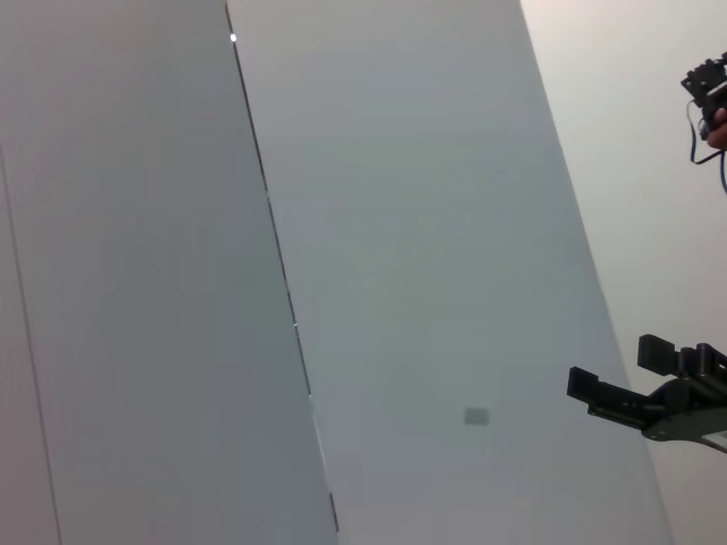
Q1. Find which of pixel (606, 164) and the grey panelled wall at (398, 226) lies farther from the camera.
A1. pixel (606, 164)

Q2. What is the direct line distance between the grey panelled wall at (398, 226) and pixel (598, 160) in meters?
A2. 1.42

Q3. How far does pixel (442, 447) lie from the point of view of this shot in meters?
A3. 0.88

Q4. Of pixel (598, 160) and pixel (81, 434), which one is farther from the camera?
A4. pixel (598, 160)

Q5. Pixel (663, 327) is less than 0.96 m from camera, true? True or false?
A5. false

Q6. Give me the depth of pixel (486, 360). Answer in meters.
A6. 0.90

Q7. the depth at pixel (632, 175) in meters?
A7. 2.13

